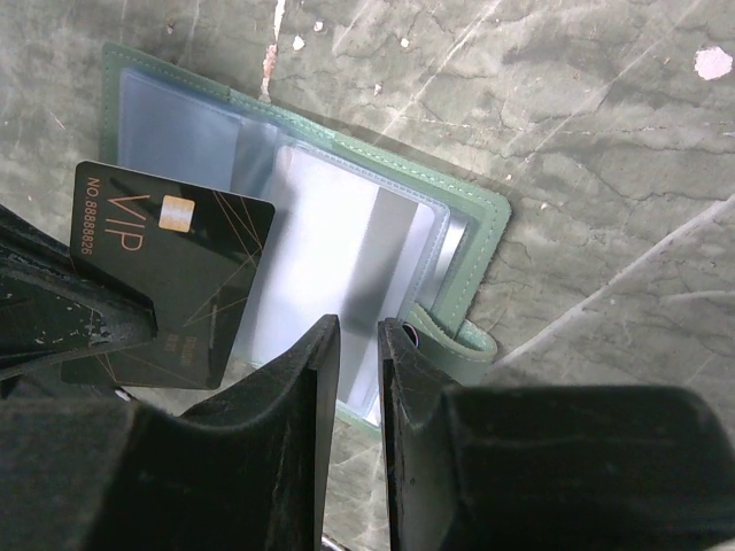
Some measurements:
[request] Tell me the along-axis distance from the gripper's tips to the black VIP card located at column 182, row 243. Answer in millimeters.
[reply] 12 mm forward.
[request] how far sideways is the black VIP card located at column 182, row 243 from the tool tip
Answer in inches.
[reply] Close to 2.2 in to the left.
